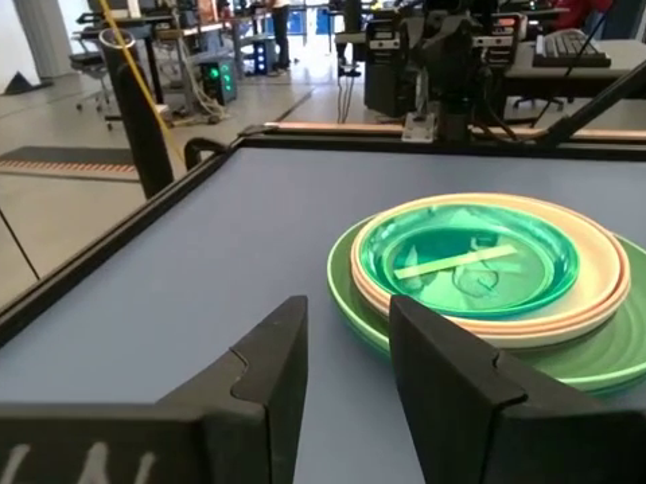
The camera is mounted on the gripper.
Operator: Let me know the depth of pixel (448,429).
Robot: 73 mm.
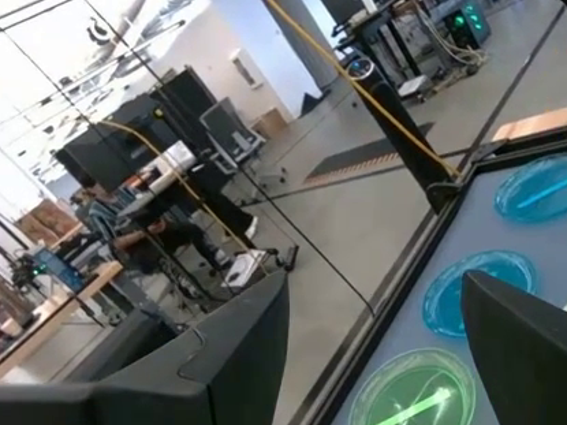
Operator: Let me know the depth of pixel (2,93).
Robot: 3610 mm.
